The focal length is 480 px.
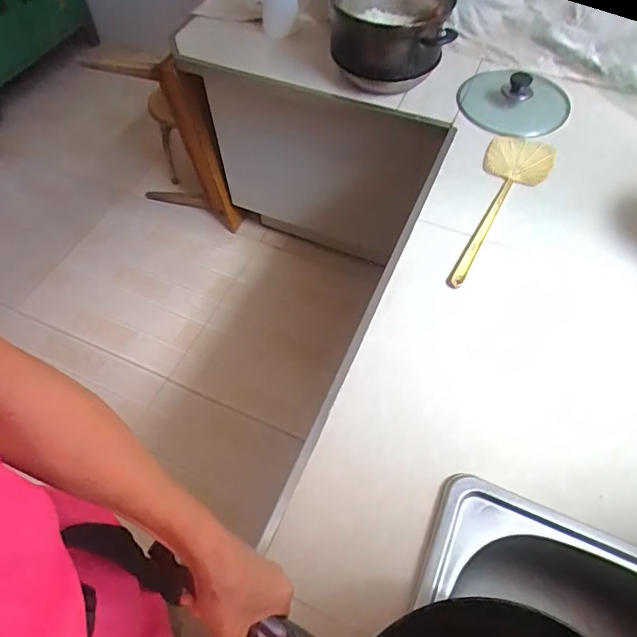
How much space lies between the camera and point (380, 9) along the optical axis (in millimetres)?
1020

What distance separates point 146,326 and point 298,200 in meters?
0.622

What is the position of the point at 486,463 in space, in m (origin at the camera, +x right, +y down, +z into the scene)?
(0.214, 0.184, 0.603)

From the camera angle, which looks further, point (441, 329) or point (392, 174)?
point (392, 174)

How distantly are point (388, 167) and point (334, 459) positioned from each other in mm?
974

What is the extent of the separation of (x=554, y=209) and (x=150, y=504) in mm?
778

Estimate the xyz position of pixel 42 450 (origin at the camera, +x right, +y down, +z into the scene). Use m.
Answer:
(-0.187, 0.089, 0.323)

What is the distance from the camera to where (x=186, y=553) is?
0.362m

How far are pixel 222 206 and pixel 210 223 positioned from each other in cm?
10.8

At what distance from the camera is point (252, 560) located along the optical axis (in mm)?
395

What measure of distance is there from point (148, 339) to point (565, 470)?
3.980ft

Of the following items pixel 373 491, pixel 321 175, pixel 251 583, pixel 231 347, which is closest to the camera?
pixel 251 583

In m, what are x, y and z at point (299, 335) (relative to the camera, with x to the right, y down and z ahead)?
(-0.060, 0.056, 1.527)

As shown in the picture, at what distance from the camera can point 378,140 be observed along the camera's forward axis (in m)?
1.232

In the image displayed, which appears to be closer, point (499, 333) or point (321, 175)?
point (499, 333)

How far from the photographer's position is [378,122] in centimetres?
116.6

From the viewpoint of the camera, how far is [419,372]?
66.8 centimetres

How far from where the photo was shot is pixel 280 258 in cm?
164.5

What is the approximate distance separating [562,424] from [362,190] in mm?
966

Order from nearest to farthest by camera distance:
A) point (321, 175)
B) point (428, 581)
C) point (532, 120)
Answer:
point (428, 581) < point (532, 120) < point (321, 175)

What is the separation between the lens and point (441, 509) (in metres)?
0.568

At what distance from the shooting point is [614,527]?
56.0 centimetres

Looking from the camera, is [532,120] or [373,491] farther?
[532,120]
